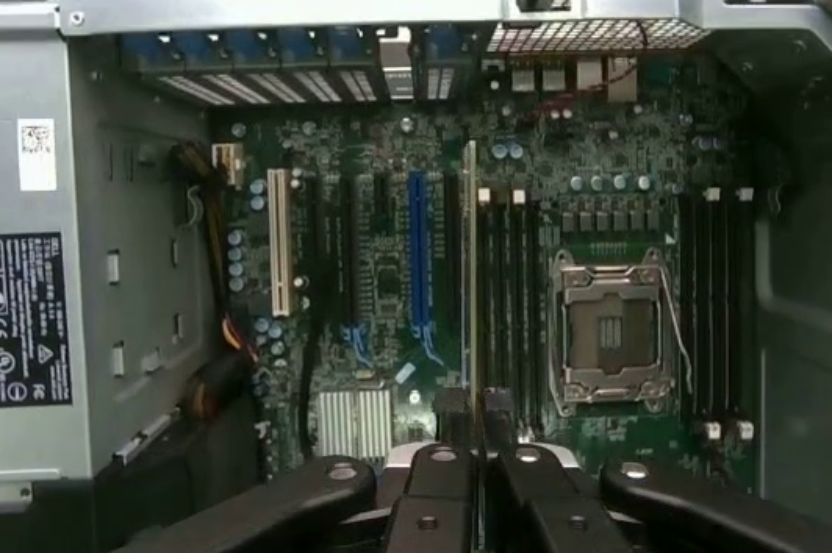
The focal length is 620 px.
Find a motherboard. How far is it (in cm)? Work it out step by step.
Position in the image: (546, 247)
Endpoints: (228, 276), (751, 271)
Span in pixels = √((751 − 228)² + (276 − 271)²) = 523 px
Actual span ≈ 31.7 cm
Depth = focal length × actual span / span in pixels = 620 × 31.7 / 523 = 37.6 cm
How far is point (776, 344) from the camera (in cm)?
36.3
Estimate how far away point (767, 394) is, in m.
0.373
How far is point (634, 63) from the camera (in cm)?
34.6
